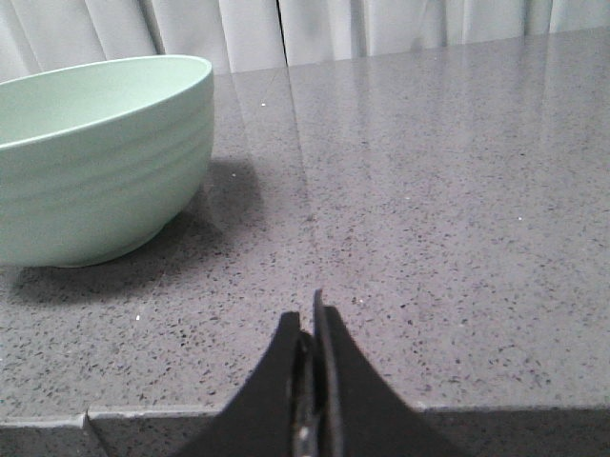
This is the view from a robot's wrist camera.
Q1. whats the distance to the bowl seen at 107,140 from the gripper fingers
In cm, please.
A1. roughly 15.5 cm

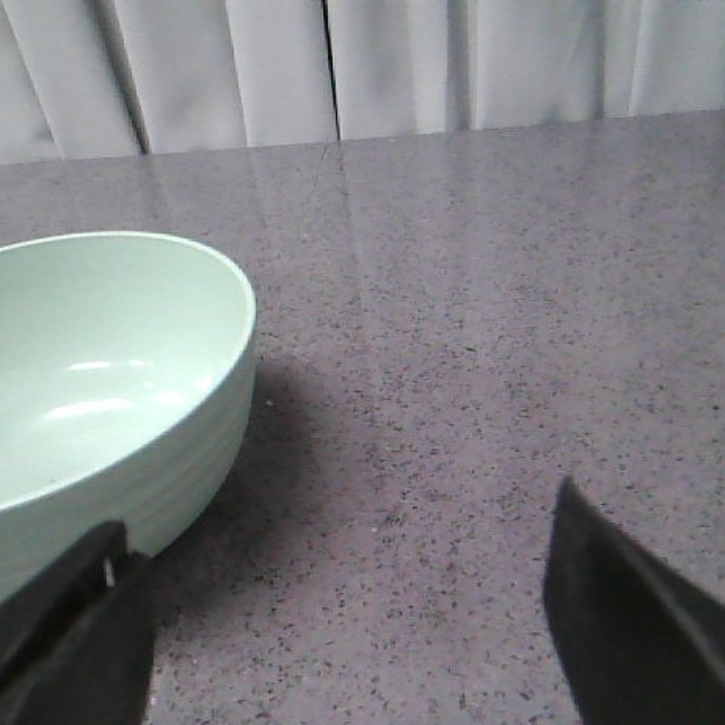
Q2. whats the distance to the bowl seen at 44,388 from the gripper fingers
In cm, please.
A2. roughly 32.5 cm

